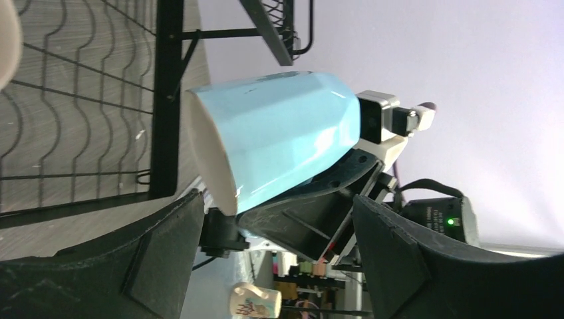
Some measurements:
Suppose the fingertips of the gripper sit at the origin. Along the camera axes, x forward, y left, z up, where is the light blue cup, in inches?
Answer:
(0.4, 0.1, 1.5)
